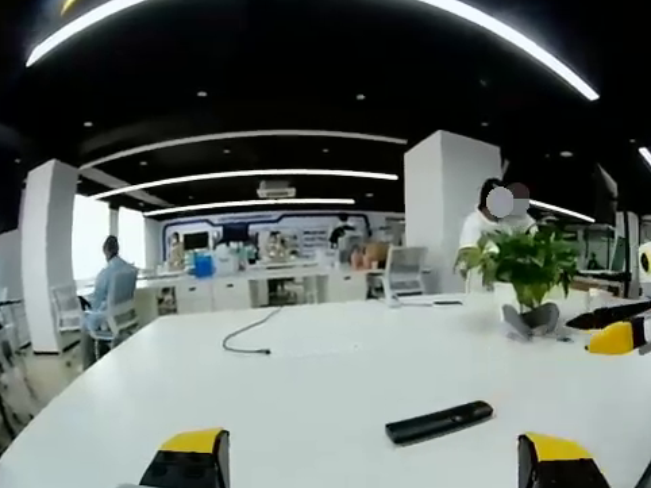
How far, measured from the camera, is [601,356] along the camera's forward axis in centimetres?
36.9

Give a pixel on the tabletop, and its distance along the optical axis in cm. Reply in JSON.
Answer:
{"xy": [336, 391], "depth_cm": 42.2}

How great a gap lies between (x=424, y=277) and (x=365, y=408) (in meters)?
2.849

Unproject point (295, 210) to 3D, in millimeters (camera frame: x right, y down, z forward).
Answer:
(-559, -618, 5166)

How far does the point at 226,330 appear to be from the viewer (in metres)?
0.833

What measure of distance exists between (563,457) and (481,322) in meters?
0.835

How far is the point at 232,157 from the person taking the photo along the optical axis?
4.217 meters

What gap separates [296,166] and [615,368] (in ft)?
15.795

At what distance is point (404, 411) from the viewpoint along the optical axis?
340 millimetres

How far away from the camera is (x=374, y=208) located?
16.847ft

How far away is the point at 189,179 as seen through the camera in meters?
4.491

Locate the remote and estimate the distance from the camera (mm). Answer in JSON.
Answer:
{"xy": [438, 421], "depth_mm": 284}

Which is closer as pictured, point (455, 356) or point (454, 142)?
point (455, 356)

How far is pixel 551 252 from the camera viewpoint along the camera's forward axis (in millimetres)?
596

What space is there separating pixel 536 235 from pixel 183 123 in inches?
133.36

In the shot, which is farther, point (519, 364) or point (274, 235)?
point (274, 235)

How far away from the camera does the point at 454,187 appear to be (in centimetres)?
301.2

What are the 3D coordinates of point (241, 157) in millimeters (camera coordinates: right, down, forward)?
(-1365, -1392, 4269)

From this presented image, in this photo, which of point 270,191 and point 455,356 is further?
point 270,191
